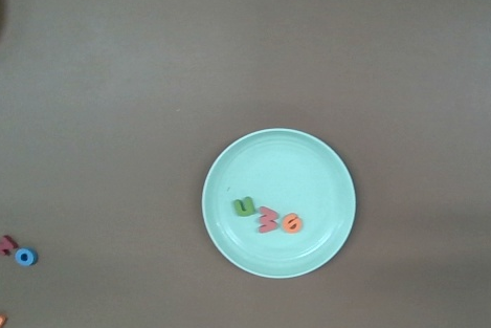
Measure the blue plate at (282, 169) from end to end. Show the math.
Physical size ≈ 19.9 cm
Opposite edges: (202, 203), (355, 203)
Size in the image = 355 - 202 = 153 px
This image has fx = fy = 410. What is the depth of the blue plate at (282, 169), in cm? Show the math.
Distance from the camera = focal length * physical size / size in the image = 410 * 19.9 / 153 = 53.3 cm
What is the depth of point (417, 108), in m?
0.528
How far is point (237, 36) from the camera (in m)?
0.511
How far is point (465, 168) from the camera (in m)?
0.542
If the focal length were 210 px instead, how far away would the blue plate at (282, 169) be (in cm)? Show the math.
Distance from the camera = focal length * physical size / size in the image = 210 * 19.9 / 153 = 27.3 cm
